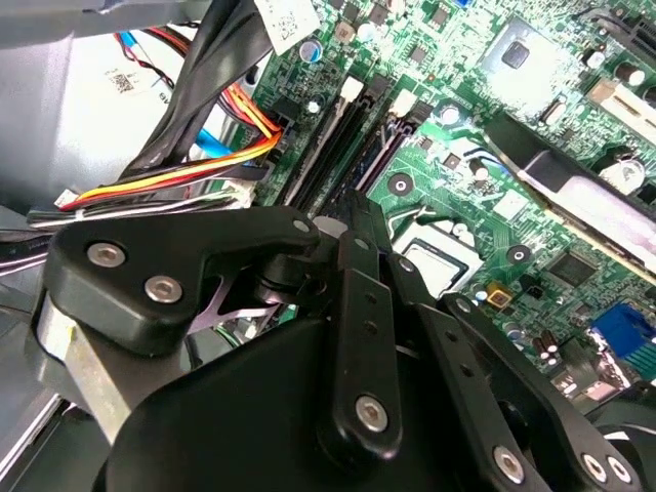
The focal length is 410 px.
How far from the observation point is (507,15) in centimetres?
15.5

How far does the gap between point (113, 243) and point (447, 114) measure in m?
0.15

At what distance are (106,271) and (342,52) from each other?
5.28 inches

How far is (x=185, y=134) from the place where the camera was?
143 mm

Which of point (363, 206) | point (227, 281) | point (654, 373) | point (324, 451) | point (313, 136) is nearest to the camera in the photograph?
point (324, 451)

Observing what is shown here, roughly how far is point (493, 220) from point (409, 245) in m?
0.04

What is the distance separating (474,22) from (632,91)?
0.07 metres

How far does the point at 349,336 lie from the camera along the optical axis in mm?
79

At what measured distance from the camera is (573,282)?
21.5 centimetres

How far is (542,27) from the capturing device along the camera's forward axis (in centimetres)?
15.6

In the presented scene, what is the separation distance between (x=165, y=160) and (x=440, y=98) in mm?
115

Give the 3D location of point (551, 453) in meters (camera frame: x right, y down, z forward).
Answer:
(0.047, 0.044, 0.085)

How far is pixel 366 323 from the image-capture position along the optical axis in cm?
8.7

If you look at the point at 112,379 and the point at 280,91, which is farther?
the point at 280,91

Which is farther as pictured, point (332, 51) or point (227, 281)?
point (332, 51)

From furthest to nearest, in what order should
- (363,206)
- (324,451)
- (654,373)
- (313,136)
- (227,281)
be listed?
(654,373)
(313,136)
(363,206)
(227,281)
(324,451)

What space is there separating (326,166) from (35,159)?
0.17m

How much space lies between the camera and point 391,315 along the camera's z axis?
0.09 metres

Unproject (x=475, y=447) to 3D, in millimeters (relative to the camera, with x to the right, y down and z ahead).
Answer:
(25, 34, 67)

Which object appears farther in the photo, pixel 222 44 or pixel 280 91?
pixel 280 91

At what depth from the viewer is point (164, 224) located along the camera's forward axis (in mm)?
90

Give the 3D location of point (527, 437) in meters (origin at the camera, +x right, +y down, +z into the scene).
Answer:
(0.047, 0.045, 0.093)

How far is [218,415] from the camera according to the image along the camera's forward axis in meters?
0.06
